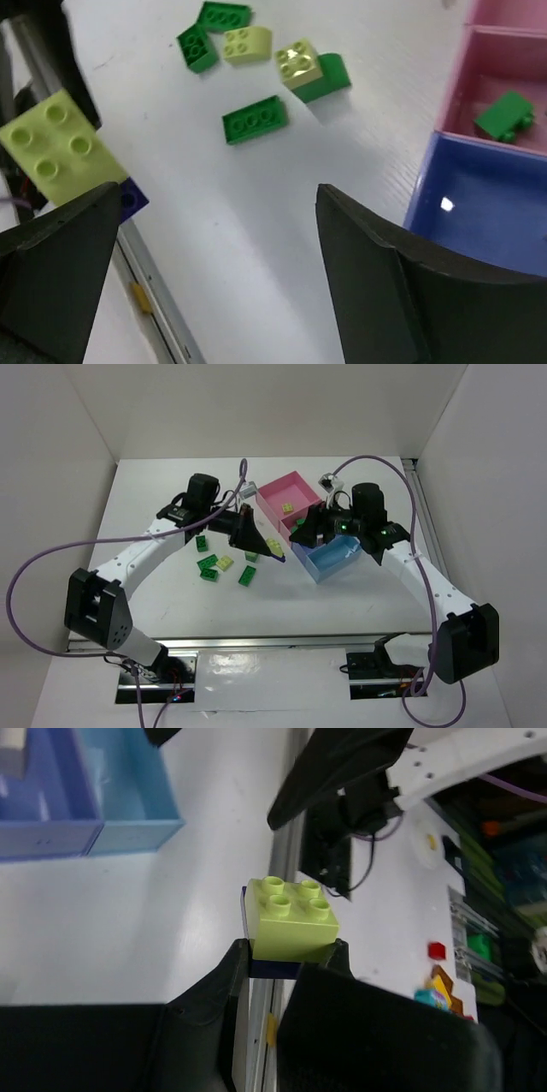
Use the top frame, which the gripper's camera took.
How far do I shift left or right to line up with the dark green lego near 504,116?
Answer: 19.1 centimeters right
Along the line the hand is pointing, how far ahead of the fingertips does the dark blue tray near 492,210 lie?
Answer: roughly 6.5 centimeters
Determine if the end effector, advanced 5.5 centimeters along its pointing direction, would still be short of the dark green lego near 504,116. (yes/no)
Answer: yes
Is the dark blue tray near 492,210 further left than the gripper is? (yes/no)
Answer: no
